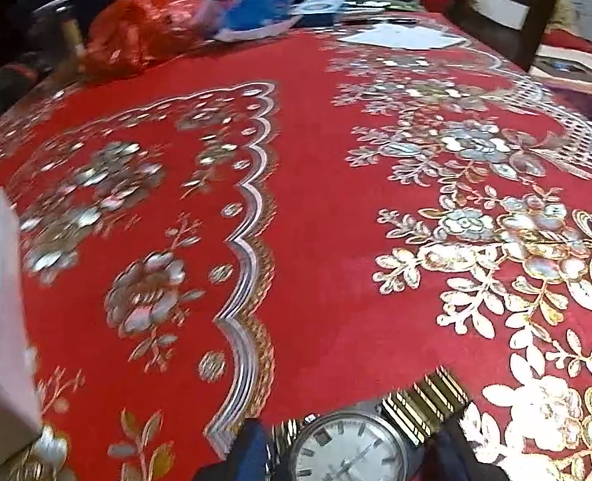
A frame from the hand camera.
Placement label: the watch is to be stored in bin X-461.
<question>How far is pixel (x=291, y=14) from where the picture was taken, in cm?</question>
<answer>59.7 cm</answer>
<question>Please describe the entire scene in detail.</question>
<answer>A red cloth decorated with silver and gold flowers and a scalloped border covers most of the view. A wristwatch with a light dial and a metallic band is at the bottom, between the dark tips of the gripper. Toward the back are a crumpled red plastic bag, something blue, and a flat white item, while part of a pale object shows at the left edge.</answer>
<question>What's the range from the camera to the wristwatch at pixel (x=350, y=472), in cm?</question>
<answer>9.8 cm</answer>
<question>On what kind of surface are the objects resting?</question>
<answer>A red cloth with metallic floral decoration.</answer>
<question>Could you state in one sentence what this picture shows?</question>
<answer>The picture shows a wristwatch at the gripper's tips above a red cloth with shiny floral patterns, with a red plastic bag and other items in the background.</answer>
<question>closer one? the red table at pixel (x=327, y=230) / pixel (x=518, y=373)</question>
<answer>Pixel (x=518, y=373)</answer>
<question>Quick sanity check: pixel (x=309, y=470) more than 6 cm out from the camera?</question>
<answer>Yes</answer>
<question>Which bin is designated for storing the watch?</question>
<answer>The designated bin is X-461.</answer>
